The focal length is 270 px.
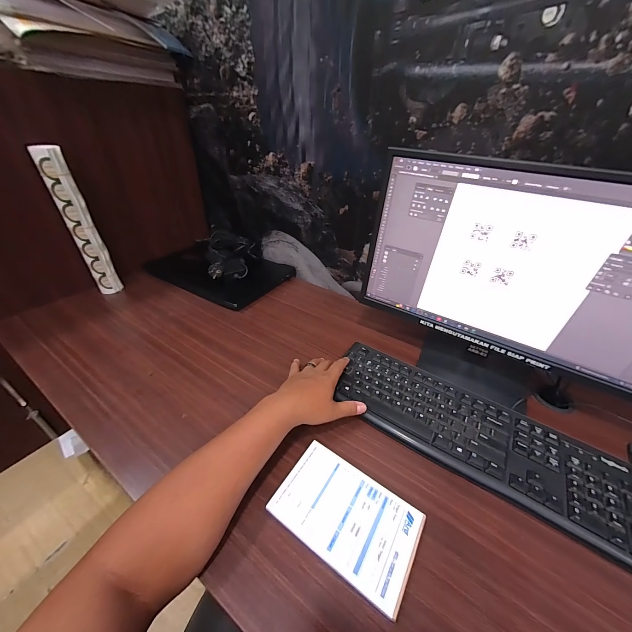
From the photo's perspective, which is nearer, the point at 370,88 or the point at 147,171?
the point at 370,88

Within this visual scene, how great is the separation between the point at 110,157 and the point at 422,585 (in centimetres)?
99.2

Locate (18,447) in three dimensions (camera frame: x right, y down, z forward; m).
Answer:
(-0.842, 0.370, 0.764)

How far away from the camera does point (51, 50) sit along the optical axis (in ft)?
1.82

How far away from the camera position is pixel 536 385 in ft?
1.69

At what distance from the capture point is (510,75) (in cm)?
41.1

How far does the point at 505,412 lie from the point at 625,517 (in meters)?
0.16

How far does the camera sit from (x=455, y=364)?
54.7cm

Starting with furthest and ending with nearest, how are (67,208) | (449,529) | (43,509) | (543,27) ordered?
1. (43,509)
2. (67,208)
3. (543,27)
4. (449,529)

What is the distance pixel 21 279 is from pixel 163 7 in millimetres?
749

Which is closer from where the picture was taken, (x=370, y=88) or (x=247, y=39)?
(x=370, y=88)

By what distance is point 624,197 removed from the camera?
326mm

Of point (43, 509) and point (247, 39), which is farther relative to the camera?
point (43, 509)

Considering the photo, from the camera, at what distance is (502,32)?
395mm

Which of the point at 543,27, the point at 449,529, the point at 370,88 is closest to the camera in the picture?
the point at 449,529

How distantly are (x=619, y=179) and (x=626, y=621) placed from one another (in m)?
0.47

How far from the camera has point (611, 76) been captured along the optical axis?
1.192 feet

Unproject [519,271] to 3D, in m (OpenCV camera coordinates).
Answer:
(0.312, -0.069, 0.416)

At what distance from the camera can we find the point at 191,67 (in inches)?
27.55

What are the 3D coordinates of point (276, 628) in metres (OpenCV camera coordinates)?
(-0.038, 0.301, 0.261)

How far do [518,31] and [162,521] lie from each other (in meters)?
0.76

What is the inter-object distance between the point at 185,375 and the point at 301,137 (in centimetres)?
58.4

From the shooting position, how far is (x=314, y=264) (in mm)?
792
